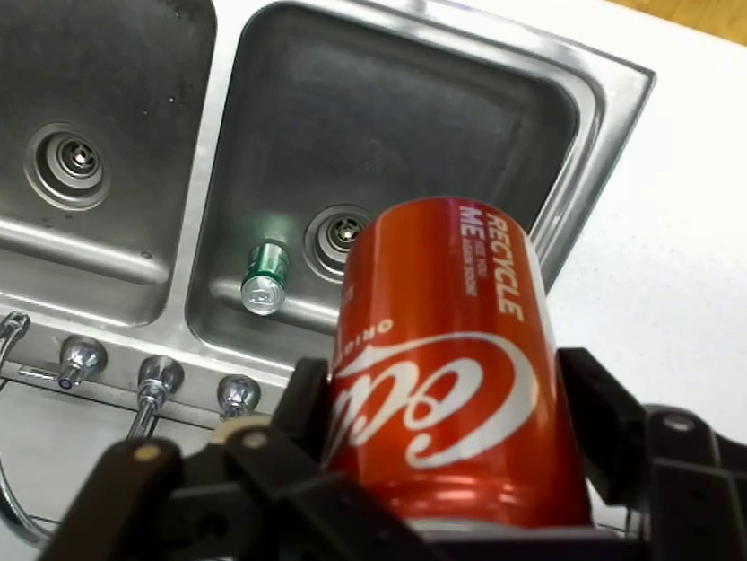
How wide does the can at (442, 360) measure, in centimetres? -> Around 5 centimeters
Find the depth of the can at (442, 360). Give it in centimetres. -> Around 14 centimeters
